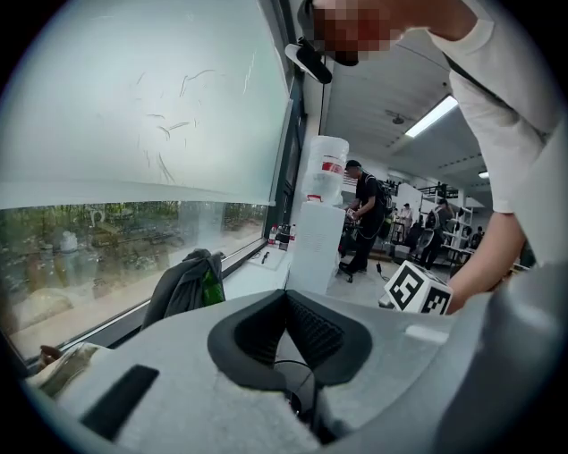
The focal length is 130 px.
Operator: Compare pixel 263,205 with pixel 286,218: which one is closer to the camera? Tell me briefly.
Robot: Pixel 263,205, it seems.
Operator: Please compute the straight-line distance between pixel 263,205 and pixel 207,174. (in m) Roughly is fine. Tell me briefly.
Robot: roughly 0.77 m
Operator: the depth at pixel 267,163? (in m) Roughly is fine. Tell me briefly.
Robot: Maybe 1.12 m.
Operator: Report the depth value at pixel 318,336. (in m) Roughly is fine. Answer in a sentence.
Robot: The depth is 0.07 m.
